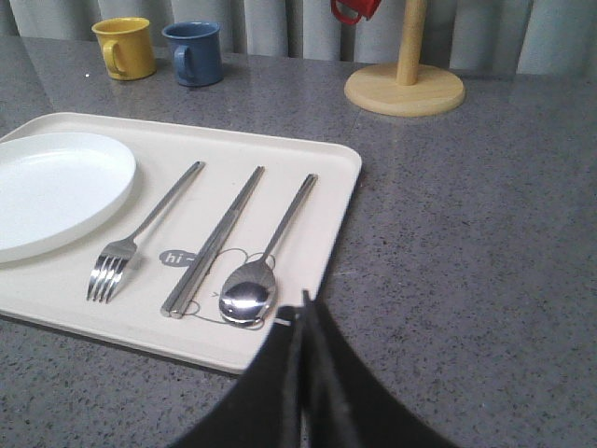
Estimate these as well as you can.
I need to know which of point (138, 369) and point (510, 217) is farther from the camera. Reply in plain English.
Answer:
It's point (510, 217).
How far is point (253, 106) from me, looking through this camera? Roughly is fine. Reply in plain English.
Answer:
It's 22 in away.
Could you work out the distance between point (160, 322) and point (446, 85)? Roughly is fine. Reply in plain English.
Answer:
Around 18 in.
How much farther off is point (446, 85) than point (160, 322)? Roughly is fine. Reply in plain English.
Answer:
Looks like 11 in.
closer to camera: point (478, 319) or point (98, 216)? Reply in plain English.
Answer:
Point (478, 319).
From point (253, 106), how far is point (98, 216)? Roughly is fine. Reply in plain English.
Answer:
roughly 10 in
